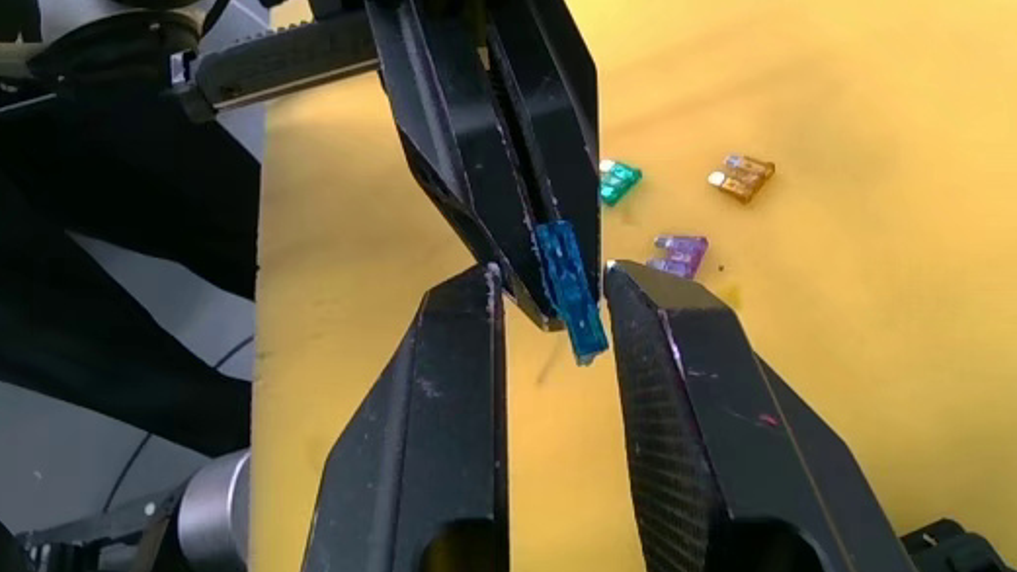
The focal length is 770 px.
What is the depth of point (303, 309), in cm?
33.7
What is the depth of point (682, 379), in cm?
7.0
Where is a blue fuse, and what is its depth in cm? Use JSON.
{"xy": [569, 286], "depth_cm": 9.9}
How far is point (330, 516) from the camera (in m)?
0.062
